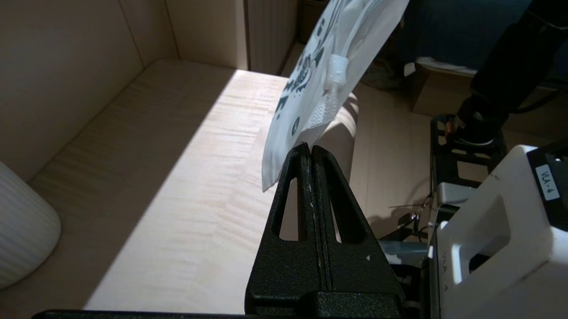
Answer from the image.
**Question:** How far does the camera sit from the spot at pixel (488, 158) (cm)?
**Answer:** 59.2 cm

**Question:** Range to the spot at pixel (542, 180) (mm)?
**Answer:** 271 mm

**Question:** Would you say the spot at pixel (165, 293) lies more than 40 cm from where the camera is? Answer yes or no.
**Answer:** no

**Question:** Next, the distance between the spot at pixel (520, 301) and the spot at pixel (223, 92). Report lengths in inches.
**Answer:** 17.7 in

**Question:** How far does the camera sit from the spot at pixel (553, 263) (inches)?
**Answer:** 9.6 in

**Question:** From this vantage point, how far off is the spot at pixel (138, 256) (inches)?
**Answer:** 10.9 in

